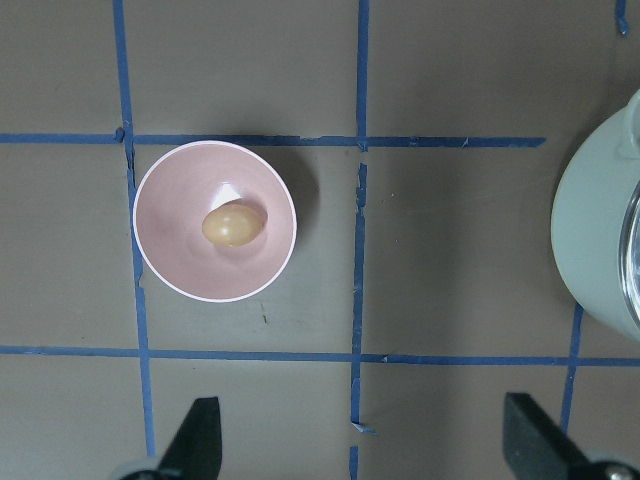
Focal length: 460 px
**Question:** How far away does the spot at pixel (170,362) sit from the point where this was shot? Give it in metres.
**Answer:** 0.523

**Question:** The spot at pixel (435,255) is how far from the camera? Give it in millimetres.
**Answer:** 489

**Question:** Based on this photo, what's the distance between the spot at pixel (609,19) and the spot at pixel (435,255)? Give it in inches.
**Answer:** 10.9

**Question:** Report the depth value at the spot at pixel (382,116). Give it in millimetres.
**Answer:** 460

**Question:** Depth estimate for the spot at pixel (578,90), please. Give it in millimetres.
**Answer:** 450

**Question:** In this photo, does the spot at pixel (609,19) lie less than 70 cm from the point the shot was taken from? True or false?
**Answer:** True.

